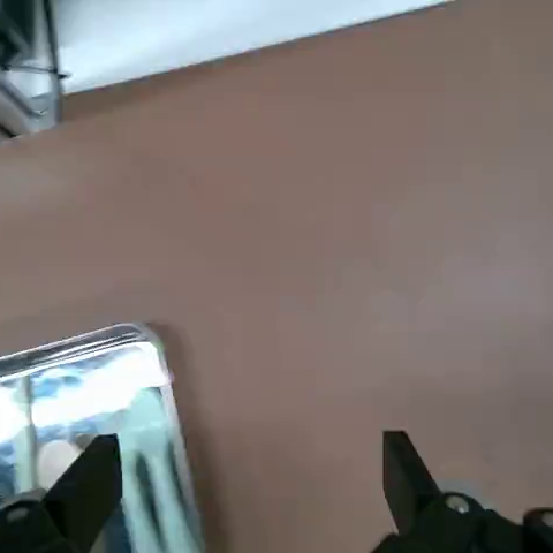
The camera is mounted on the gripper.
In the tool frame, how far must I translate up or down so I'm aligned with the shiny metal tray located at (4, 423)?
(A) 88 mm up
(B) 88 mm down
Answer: (B) 88 mm down
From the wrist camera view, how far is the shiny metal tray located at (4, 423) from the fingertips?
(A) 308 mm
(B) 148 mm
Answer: (A) 308 mm
